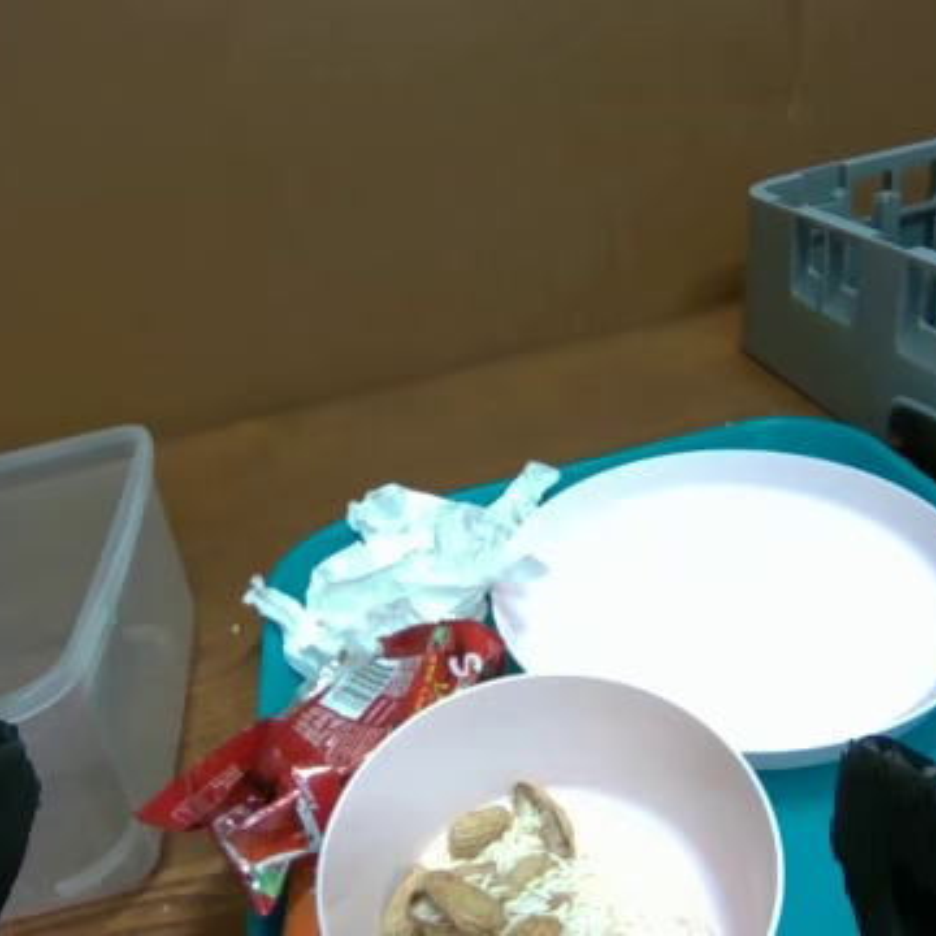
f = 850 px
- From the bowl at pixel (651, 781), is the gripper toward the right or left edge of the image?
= left
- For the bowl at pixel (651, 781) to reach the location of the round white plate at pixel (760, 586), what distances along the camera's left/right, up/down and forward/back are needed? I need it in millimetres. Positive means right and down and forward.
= 69, -46, 94
